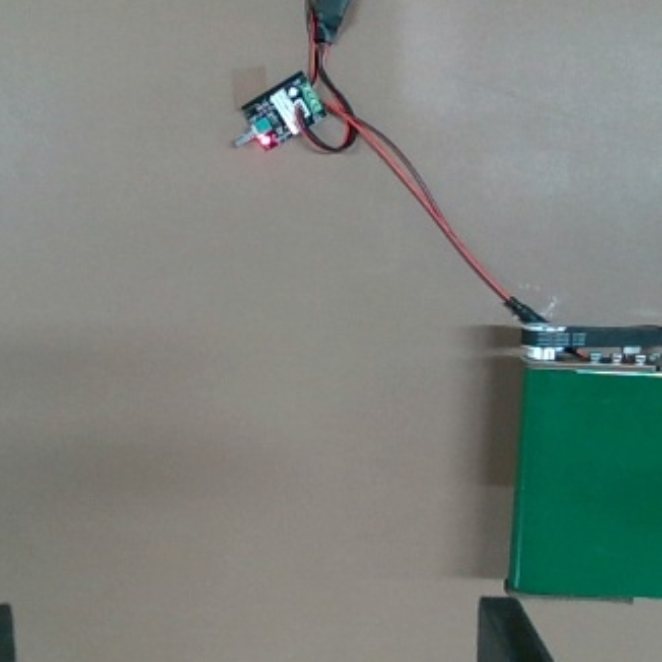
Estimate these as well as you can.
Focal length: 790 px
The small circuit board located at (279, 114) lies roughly 42.8 centimeters from the fingertips.
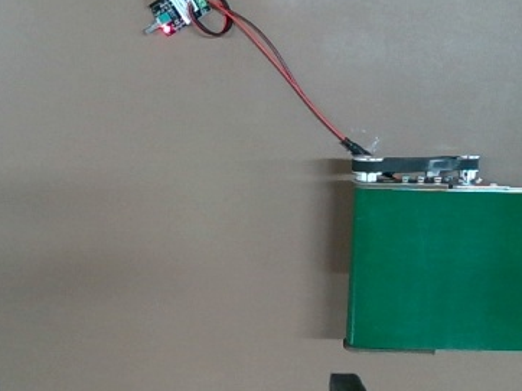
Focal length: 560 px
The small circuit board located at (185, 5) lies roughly 43.2 centimeters from the fingertips.
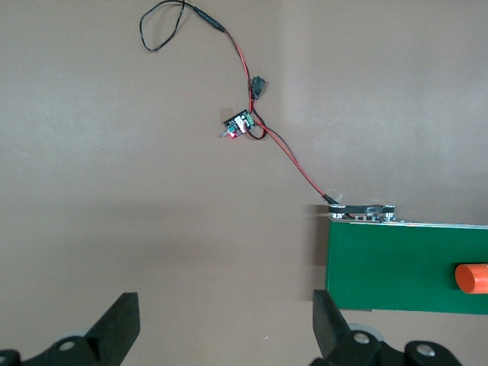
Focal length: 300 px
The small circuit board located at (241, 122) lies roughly 41.7 centimeters from the fingertips.
